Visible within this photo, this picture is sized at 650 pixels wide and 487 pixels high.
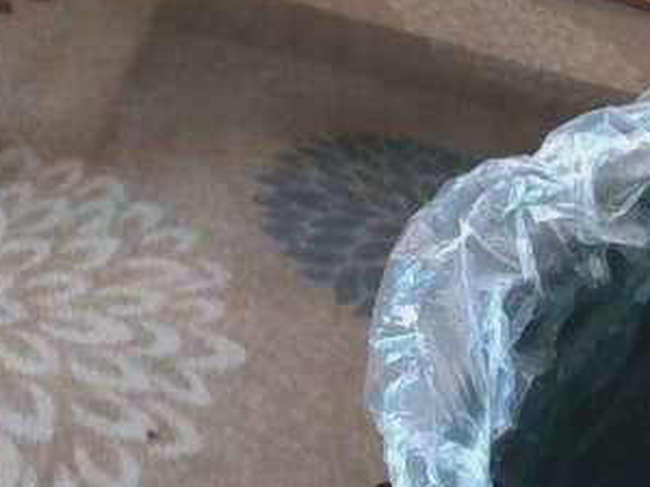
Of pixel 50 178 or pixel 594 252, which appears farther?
pixel 50 178

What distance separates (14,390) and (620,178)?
509mm

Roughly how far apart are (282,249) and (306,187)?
0.405ft

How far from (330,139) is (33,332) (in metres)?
0.47

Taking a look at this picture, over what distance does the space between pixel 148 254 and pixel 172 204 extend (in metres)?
0.08

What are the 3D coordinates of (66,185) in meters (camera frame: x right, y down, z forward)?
(-0.237, -0.052, 0.807)

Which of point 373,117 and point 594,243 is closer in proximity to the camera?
point 594,243

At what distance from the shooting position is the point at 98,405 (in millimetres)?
605

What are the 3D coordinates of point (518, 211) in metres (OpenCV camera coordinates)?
(0.044, -0.007, 0.192)

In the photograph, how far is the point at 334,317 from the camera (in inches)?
29.66

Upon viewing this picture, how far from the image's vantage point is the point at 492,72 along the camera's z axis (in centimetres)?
133.0

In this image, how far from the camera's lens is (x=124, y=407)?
610 mm

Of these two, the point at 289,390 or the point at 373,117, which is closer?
the point at 289,390

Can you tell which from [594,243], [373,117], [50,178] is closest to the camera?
[594,243]

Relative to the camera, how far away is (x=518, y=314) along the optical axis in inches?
7.20

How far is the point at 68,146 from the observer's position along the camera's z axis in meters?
0.86

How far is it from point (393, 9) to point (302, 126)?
494 mm

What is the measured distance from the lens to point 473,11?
152.9cm

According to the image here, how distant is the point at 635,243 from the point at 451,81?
3.575ft

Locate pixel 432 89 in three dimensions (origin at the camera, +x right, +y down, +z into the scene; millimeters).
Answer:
(153, -216, 1213)

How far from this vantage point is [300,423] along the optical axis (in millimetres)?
640

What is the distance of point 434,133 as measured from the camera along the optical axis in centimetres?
110.2

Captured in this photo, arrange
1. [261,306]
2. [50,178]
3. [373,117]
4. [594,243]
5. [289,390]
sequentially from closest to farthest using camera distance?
[594,243] < [289,390] < [261,306] < [50,178] < [373,117]
